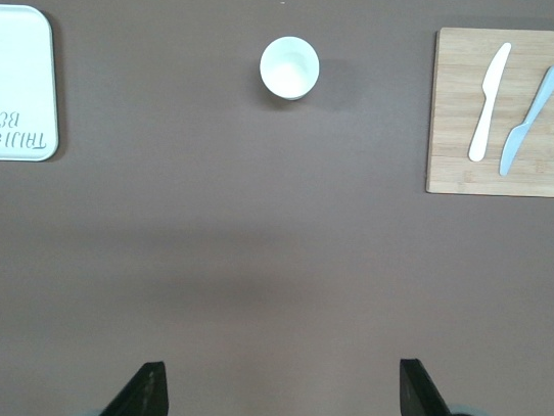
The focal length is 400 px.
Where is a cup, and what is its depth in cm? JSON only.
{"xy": [289, 67], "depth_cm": 54.2}
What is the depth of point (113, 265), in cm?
62.5
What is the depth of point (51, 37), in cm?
57.3
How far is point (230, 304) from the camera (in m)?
0.634
